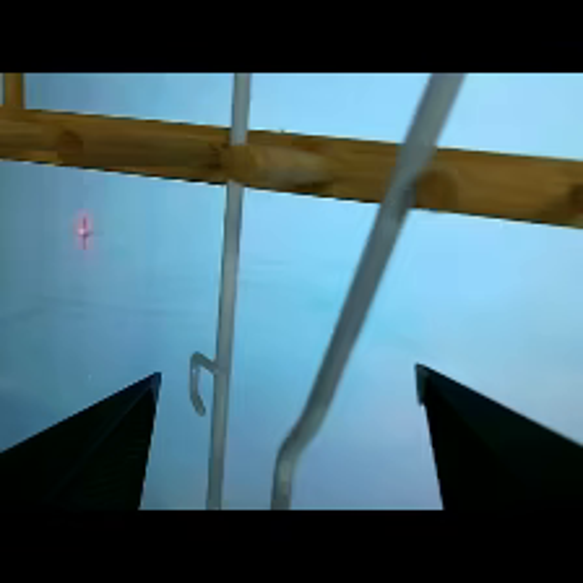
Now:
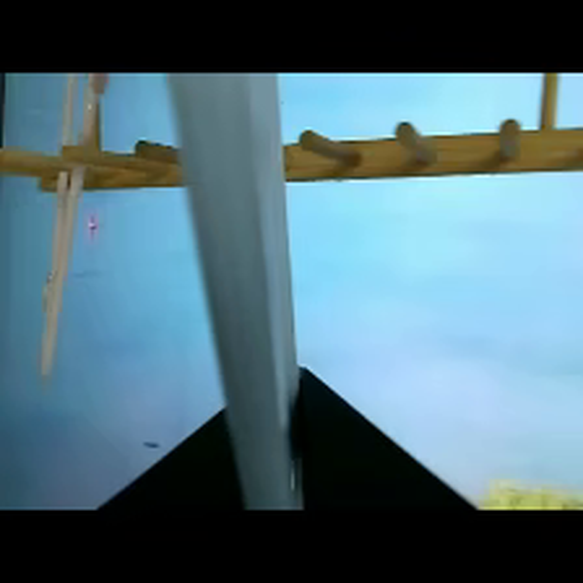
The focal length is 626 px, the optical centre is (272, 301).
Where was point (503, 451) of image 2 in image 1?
out of view
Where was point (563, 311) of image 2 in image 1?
out of view
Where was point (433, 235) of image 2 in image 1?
[499, 283]
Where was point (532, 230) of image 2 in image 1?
out of view
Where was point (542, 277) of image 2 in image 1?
out of view
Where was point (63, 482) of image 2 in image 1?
out of view
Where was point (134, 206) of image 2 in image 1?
[34, 214]
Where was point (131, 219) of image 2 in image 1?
[31, 233]
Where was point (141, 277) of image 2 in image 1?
[50, 318]
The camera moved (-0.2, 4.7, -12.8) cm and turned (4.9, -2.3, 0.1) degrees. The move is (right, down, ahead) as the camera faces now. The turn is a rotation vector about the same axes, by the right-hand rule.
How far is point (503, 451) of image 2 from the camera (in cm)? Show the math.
Match in image 1: out of view, so can't triangulate
Depth ≈ 32.8 cm
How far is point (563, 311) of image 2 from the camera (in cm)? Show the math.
Match in image 1: out of view, so can't triangulate
Depth ≈ 31.1 cm
